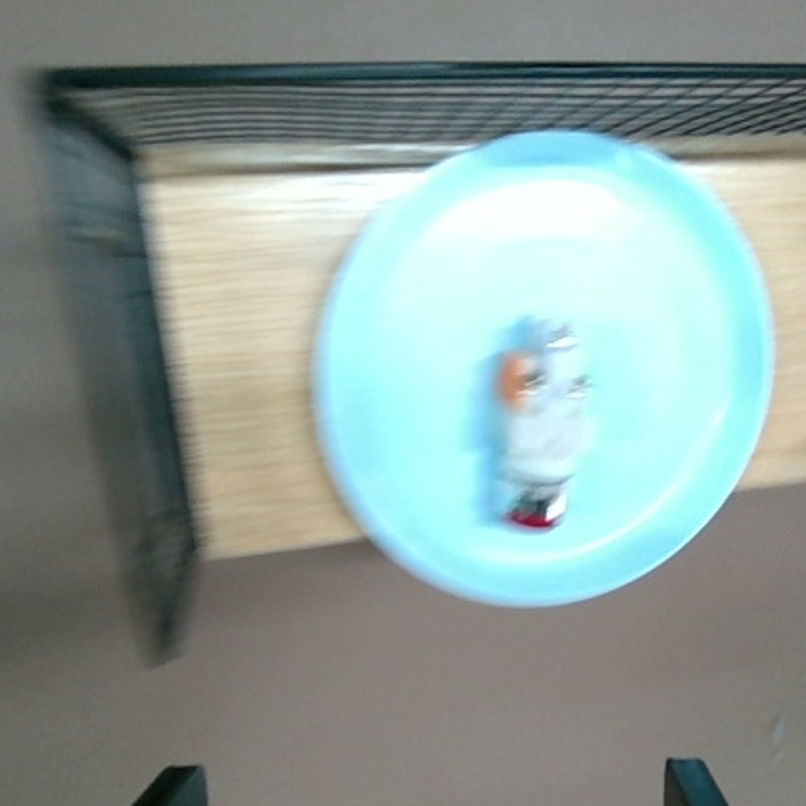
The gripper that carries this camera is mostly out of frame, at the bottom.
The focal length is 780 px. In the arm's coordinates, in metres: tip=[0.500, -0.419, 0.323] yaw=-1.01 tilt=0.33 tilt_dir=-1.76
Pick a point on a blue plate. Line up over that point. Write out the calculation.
Blue plate: at (577, 228)
Spot straight below the gripper: (368, 531)
Offset right in the image ≈ 0.090 m
Offset up in the image ≈ 0.112 m
Image right, in the arm's axes = (cos(yaw), sin(yaw)) = (cos(-1.01), sin(-1.01)) = (0.532, -0.847)
Image up, in the arm's axes = (-sin(yaw), cos(yaw)) = (0.847, 0.532)
Move = offset right × image right + offset up × image up = 0.090 × (0.532, -0.847) + 0.112 × (0.847, 0.532) = (0.143, -0.017) m
Goal = tip + move = (0.500, -0.419) + (0.143, -0.017) = (0.643, -0.436) m
Length of the move = √(0.143² + (-0.017)²) = 0.144 m
Lined up before the move (within 0.02 m)? 0.144 ≥ 0.02, so no
